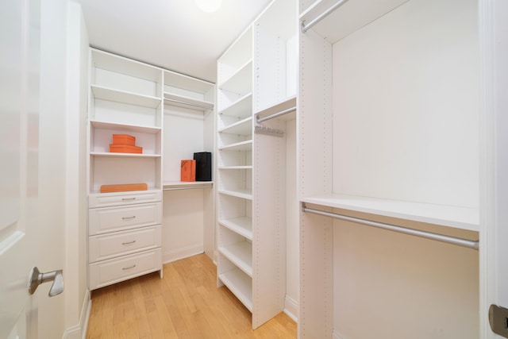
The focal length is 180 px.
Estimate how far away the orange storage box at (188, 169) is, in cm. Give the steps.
Opposite edges: (188, 159), (188, 182)
Real size ≈ 30.2 cm
Size in the image = 182 - 159 = 23 px
Depth = focal length * real size / size in the image = 180 * 30.2 / 23 = 236.3 cm
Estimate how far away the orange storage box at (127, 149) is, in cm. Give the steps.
Opposite edges: (109, 148), (142, 149)
Real size ≈ 35.5 cm
Size in the image = sqrt((142 - 109)^2 + (149 - 148)^2) = 33 px
Depth = focal length * real size / size in the image = 180 * 35.5 / 33 = 193.6 cm
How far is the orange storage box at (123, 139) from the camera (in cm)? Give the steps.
Opposite edges: (112, 138), (135, 140)
Real size ≈ 25.2 cm
Size in the image = sqrt((135 - 112)^2 + (140 - 138)^2) = 23 px
Depth = focal length * real size / size in the image = 180 * 25.2 / 23 = 197.2 cm
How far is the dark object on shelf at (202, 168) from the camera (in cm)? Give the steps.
Opposite edges: (202, 151), (202, 181)
Real size ≈ 39.5 cm
Size in the image = 181 - 151 = 30 px
Depth = focal length * real size / size in the image = 180 * 39.5 / 30 = 237.0 cm
